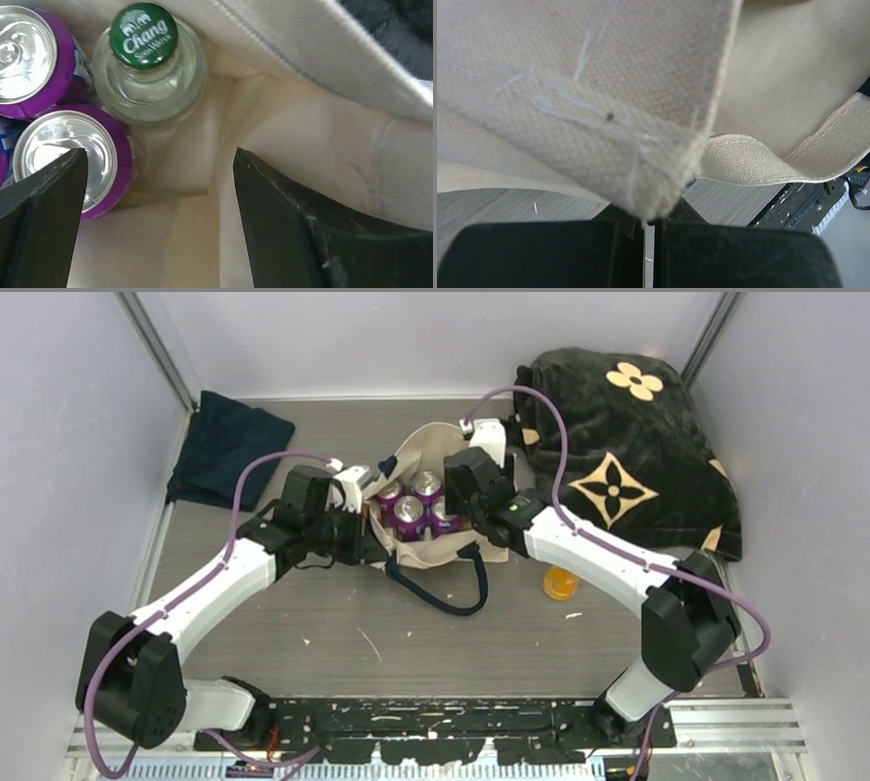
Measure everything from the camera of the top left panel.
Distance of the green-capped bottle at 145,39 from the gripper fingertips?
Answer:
Approx. 0.047 m
